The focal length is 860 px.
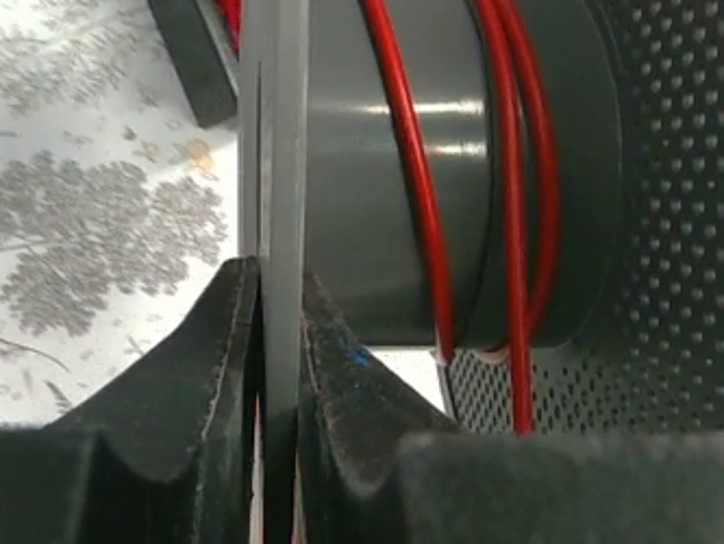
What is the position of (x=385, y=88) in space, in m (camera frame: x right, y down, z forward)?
(0.004, -0.035, 0.159)

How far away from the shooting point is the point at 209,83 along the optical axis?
15.79 inches

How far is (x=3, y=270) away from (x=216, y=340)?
32.7cm

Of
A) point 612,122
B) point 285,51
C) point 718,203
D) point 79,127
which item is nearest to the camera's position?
point 285,51

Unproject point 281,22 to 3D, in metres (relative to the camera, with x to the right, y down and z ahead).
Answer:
(-0.009, -0.027, 0.092)

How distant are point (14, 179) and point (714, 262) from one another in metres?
0.343

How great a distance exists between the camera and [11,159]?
393mm

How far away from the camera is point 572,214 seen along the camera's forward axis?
16.3 cm

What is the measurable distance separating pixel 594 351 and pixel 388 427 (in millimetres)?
96

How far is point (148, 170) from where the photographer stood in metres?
0.428

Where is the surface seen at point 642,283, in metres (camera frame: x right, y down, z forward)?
(0.048, 0.002, 0.152)

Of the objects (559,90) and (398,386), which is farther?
(559,90)

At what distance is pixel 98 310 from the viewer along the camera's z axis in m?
0.419

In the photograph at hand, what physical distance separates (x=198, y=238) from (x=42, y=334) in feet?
0.304

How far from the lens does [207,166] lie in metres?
0.445

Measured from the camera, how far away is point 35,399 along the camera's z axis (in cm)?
40.5

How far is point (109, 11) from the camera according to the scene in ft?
1.356

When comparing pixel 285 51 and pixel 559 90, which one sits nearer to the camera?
pixel 285 51

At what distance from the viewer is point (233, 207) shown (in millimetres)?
453

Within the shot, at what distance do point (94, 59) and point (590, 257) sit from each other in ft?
1.053

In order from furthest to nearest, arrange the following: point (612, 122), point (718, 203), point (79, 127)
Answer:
1. point (79, 127)
2. point (612, 122)
3. point (718, 203)

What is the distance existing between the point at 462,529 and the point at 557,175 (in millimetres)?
134

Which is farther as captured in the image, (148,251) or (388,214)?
(148,251)
